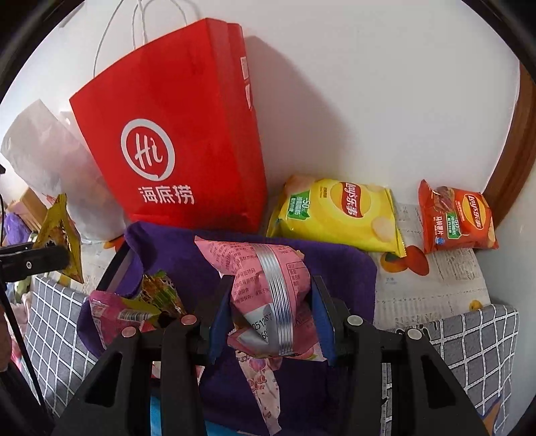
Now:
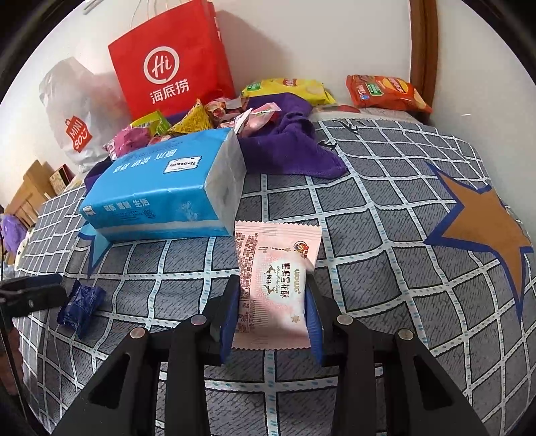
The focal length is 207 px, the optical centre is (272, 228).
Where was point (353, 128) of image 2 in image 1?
hidden
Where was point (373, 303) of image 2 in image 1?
out of view
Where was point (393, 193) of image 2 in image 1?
out of view
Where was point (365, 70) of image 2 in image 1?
[446, 178]
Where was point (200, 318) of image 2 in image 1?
on the gripper
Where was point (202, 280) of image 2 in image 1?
out of view
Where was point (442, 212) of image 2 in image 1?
out of view
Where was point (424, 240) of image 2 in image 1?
out of view
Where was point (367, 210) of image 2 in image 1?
out of view
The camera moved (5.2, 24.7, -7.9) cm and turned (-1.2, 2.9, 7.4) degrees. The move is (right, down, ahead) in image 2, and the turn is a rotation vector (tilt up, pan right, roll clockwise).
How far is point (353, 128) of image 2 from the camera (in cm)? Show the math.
In image 1: hidden, so can't triangulate
Depth by eye ≈ 24.8 cm
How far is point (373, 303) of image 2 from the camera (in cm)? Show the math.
In image 1: out of view, so can't triangulate
Depth by eye ≈ 10.6 cm
